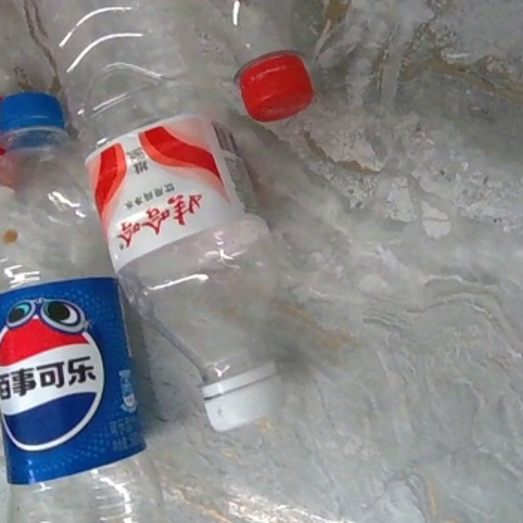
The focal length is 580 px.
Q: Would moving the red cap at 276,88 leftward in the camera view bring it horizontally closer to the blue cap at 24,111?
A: Yes.
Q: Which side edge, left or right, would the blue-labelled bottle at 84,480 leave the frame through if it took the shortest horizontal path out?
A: Left.
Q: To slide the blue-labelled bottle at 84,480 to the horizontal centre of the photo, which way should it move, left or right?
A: Right.
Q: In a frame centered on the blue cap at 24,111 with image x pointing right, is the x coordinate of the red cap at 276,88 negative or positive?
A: Positive.
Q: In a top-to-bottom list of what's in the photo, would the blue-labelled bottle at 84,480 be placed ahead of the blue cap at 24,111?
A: No.
